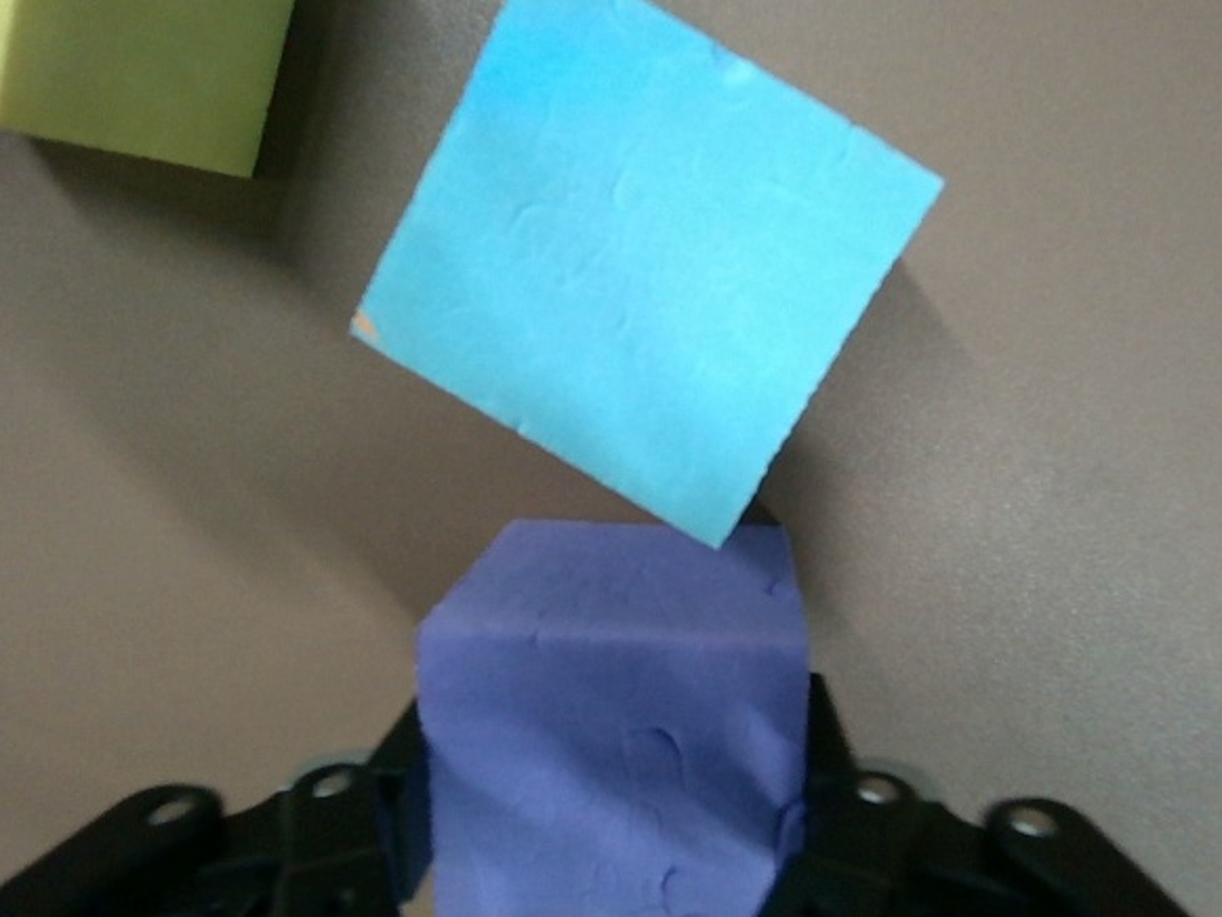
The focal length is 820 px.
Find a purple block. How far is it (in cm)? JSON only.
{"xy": [615, 669], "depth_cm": 12.4}
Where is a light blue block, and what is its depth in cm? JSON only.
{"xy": [646, 238], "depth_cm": 10.8}
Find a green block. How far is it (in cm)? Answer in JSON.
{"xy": [141, 19], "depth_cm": 13.0}
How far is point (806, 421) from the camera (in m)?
0.170
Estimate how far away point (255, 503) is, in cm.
18.4
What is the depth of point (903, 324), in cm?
16.5
